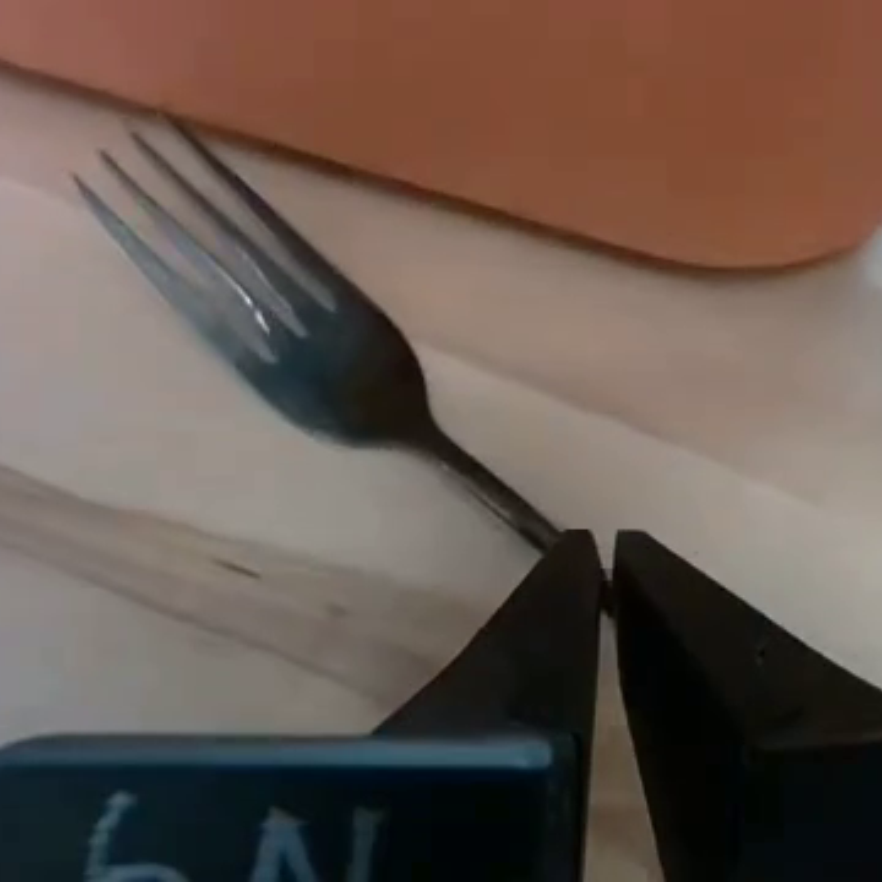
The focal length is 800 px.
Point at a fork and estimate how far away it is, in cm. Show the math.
Location: (300, 331)
Edge pixels: (269, 404), (371, 302)
Size in the image = sqrt((371 - 269)**2 + (404 - 302)**2) = 144 px
Actual size ~ 2.4 cm
Distance from the camera = focal length * actual size / size in the image = 800 * 2.4 / 144 = 13.3 cm
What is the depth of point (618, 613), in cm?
9.8
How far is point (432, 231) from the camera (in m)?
0.14
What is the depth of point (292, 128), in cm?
12.8
